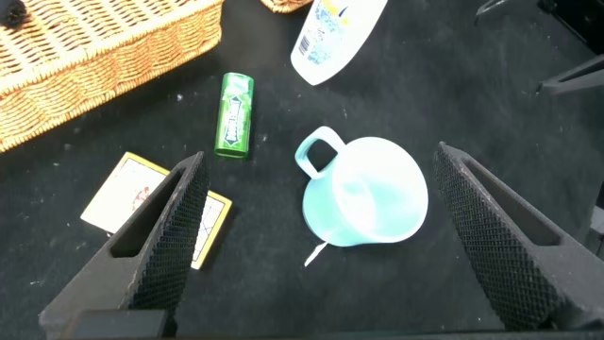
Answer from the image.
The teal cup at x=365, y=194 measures 9.7 cm across.
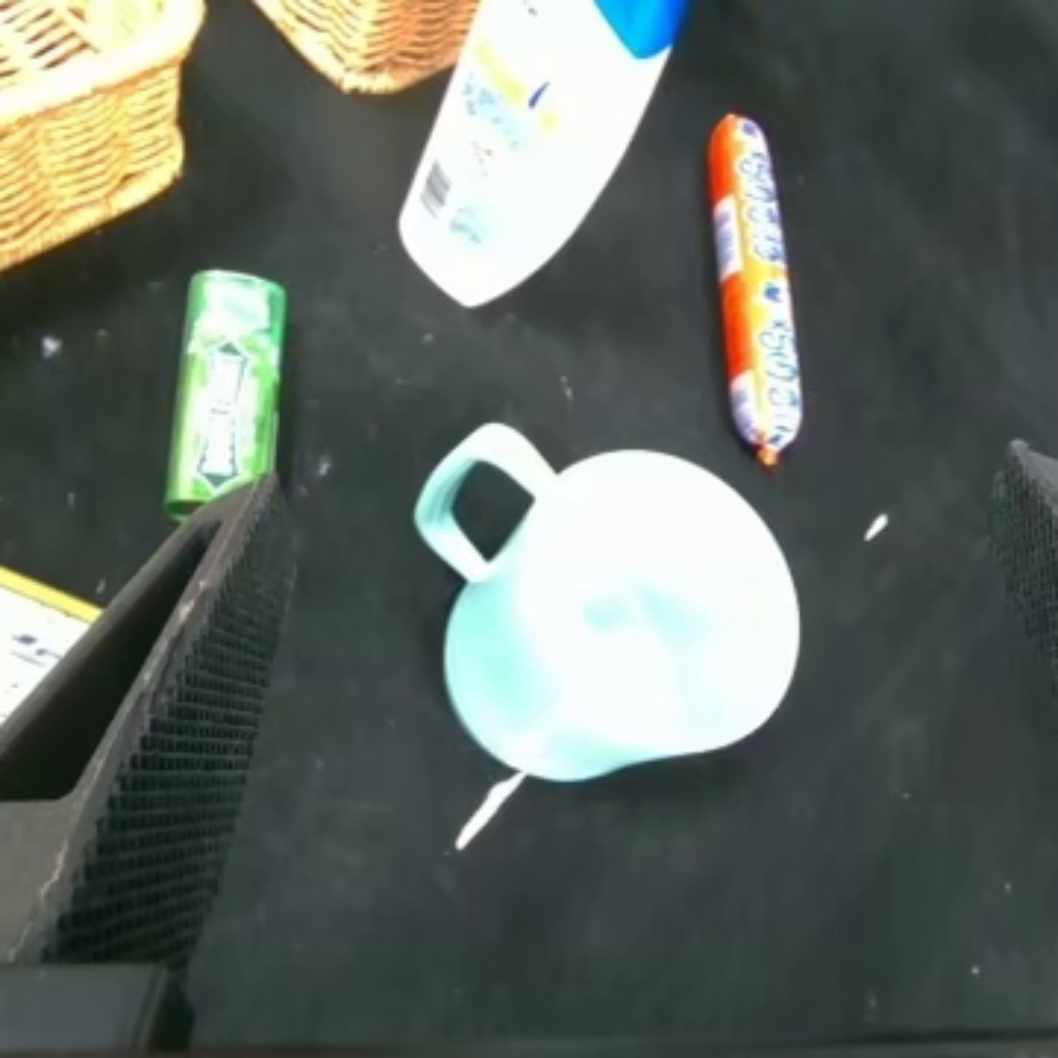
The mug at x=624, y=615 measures 9.8 cm across.
